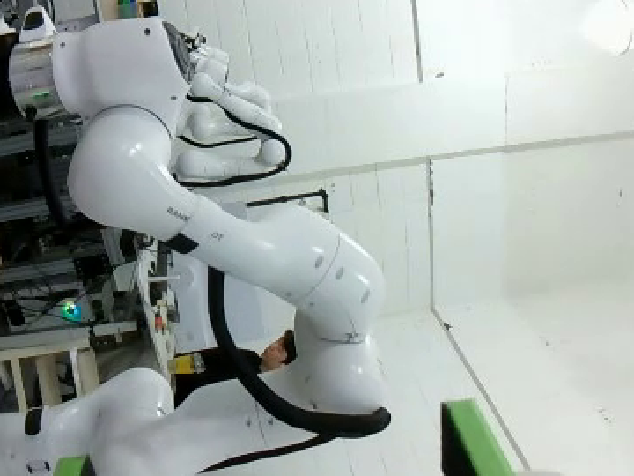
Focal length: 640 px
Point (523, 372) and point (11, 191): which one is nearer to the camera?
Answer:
point (11, 191)
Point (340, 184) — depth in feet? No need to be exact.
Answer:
approximately 14 ft
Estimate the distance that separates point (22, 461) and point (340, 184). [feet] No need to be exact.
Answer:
approximately 12 ft
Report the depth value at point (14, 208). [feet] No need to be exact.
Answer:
approximately 8 ft
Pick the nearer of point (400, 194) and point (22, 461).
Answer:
point (22, 461)
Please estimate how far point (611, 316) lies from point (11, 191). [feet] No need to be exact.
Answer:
approximately 14 ft
